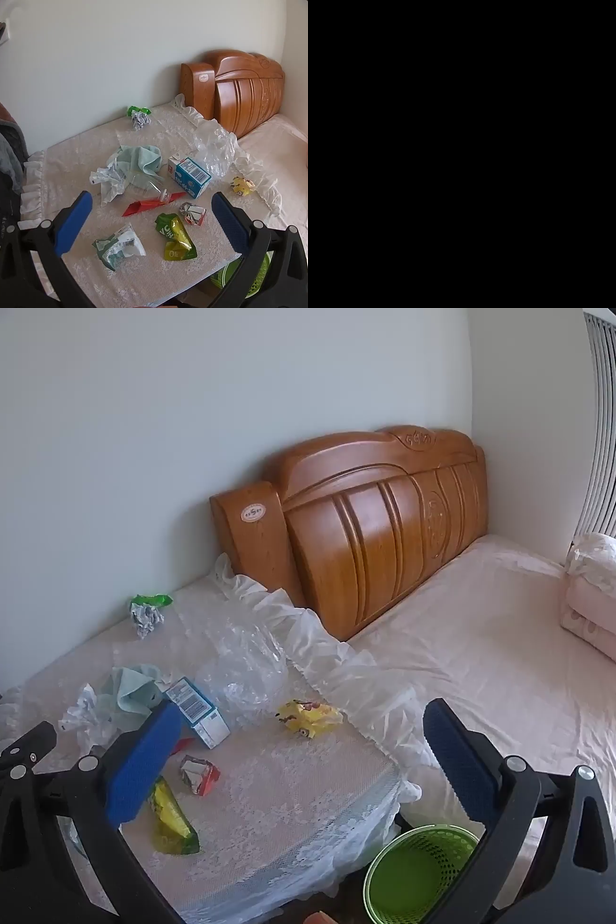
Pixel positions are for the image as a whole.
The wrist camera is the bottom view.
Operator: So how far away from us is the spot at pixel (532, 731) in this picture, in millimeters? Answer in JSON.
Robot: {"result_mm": 571}
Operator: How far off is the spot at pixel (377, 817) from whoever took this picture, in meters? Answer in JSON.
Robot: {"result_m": 0.321}
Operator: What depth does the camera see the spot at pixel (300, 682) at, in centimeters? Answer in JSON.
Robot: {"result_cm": 41.8}
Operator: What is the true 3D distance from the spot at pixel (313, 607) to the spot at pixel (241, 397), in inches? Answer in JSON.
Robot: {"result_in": 22.1}
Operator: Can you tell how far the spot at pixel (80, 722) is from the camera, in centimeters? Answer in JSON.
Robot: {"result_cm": 31.9}
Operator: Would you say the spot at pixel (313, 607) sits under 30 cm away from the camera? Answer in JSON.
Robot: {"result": false}
